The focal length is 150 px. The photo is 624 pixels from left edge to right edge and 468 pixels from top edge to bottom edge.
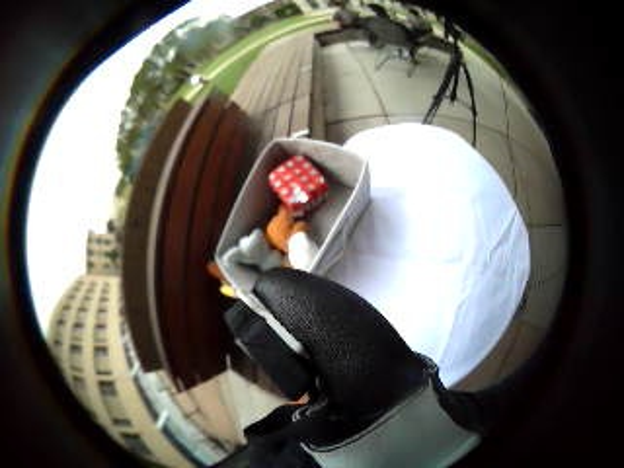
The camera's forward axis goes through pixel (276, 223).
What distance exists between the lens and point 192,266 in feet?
2.83

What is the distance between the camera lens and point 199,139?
0.89 metres

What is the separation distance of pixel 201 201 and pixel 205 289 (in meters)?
0.59

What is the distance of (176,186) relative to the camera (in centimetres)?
79.9

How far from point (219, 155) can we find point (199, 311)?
3.652ft

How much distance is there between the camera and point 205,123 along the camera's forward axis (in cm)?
90.5

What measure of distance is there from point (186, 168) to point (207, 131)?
336mm

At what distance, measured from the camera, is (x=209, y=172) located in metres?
0.95

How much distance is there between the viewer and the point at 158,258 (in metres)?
0.72

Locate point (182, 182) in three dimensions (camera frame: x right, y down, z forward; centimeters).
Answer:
(-59.0, -26.0, 82.6)

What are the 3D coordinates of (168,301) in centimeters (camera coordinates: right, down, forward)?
(-66.3, 47.4, 72.9)

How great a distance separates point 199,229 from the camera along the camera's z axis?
91.1cm

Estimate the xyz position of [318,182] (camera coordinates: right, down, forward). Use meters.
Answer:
(0.083, -0.084, 0.292)

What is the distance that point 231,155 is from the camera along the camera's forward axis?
1.07 meters

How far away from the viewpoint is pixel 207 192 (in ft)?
3.11
